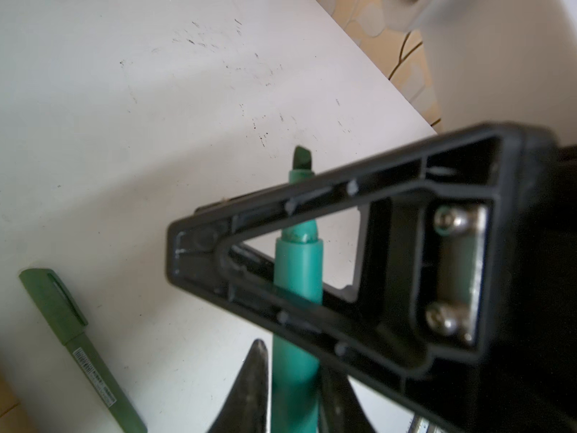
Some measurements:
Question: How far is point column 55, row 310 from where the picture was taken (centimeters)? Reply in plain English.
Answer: The distance between the lens and point column 55, row 310 is 16.9cm.

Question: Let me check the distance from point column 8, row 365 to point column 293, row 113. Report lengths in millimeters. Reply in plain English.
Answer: A string stretched from point column 8, row 365 to point column 293, row 113 would measure 346mm.

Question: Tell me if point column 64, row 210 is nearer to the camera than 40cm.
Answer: yes

